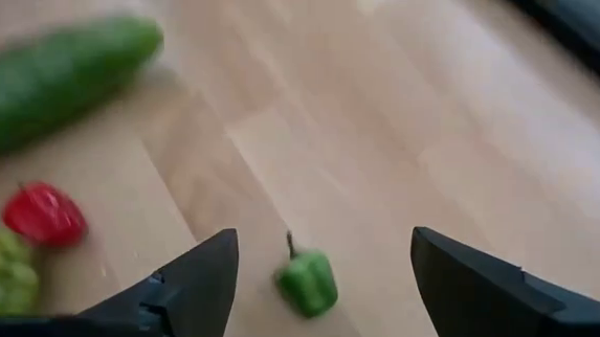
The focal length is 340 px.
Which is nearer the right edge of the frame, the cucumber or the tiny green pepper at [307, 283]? The tiny green pepper.
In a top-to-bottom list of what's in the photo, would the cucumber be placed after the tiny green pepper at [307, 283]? No.
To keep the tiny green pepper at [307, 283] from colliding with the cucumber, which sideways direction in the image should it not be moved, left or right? Left.
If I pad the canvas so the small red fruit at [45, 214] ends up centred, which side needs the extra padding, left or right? Left.
